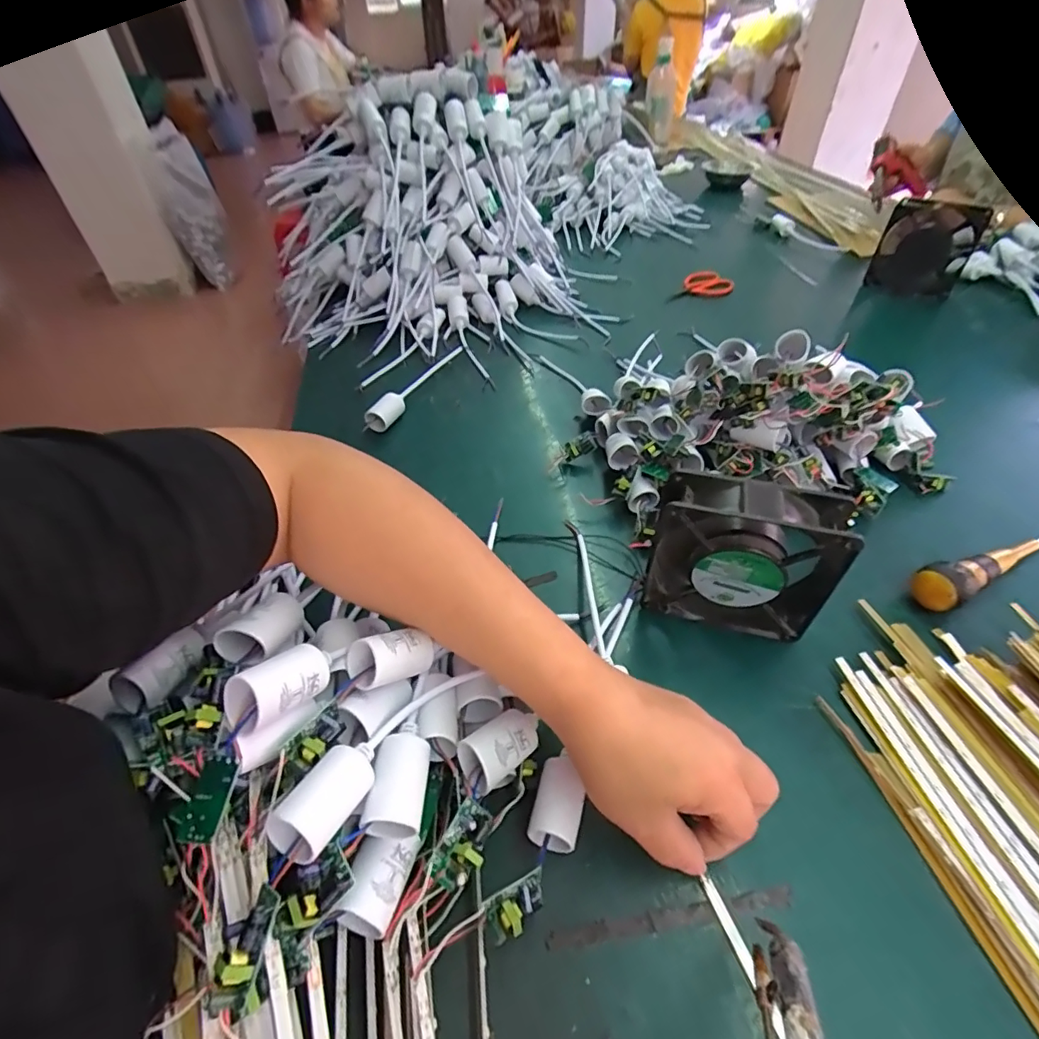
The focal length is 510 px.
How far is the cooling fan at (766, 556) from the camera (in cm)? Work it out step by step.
Edge pixels: (654, 523), (855, 560)
Real span ~ 14.9 cm
Apparent span = sqrt((855 - 654)**2 + (560 - 523)**2) = 204 px
Distance from the camera = focal length * real span / apparent span = 510 * 14.9 / 204 = 37.2 cm
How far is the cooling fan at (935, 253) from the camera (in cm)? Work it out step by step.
Edge pixels: (865, 285), (990, 209)
Real span ~ 23.0 cm
Apparent span = sqrt((990 - 865)**2 + (285 - 209)**2) = 146 px
Distance from the camera = focal length * real span / apparent span = 510 * 23.0 / 146 = 80.3 cm
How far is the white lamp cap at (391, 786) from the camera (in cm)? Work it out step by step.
Edge pixels: (411, 720), (382, 838)
Real span ~ 6.3 cm
Apparent span = sqrt((411 - 382)**2 + (838 - 720)**2) = 122 px
Distance from the camera = focal length * real span / apparent span = 510 * 6.3 / 122 = 26.3 cm
